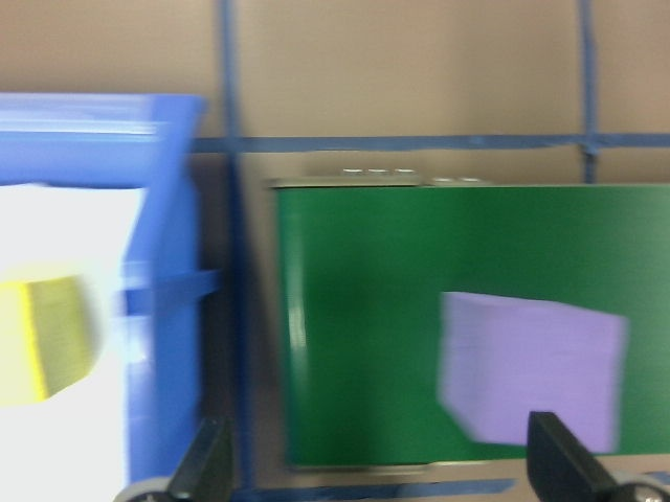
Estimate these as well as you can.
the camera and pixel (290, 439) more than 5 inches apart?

Yes.

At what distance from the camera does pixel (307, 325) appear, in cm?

26.4 centimeters.

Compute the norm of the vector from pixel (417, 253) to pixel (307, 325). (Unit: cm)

7.2 centimeters.

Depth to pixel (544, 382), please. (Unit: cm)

26.4 centimeters.

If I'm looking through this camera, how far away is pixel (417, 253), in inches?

10.4 inches.

